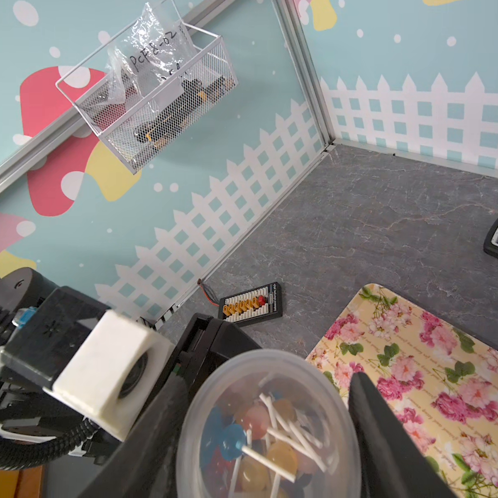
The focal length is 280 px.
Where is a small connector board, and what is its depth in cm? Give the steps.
Pixel: (250, 306)
Edges: (246, 291), (254, 322)
Size in pixels = √((254 − 246)² + (322 − 291)²) = 32 px
Physical size ≈ 6.7 cm
Distance = focal length × physical size ÷ size in pixels = 280 × 6.7 ÷ 32 = 58.6 cm
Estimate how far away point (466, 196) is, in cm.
51.4
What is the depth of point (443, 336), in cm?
39.8
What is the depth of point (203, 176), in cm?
70.1
